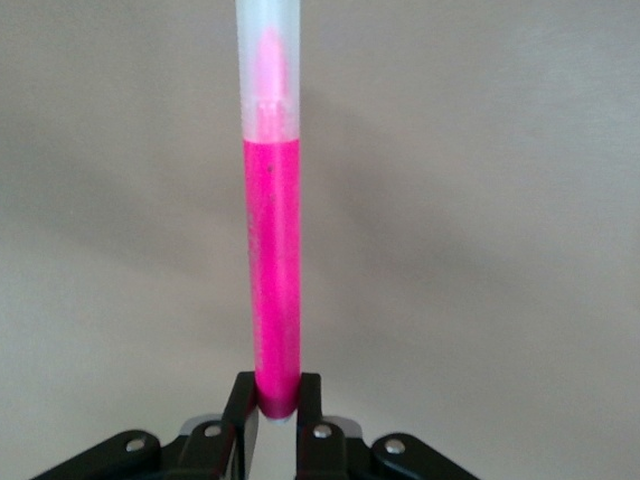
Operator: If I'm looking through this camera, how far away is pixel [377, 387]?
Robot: About 292mm from the camera.
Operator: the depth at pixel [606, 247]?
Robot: Roughly 248mm from the viewpoint.
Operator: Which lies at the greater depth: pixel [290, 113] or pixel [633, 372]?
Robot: The farther one is pixel [633, 372].
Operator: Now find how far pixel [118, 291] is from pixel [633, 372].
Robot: ~335mm
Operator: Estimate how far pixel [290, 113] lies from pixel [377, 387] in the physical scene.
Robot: approx 233mm
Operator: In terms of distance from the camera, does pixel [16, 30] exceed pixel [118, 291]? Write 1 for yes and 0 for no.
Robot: 0
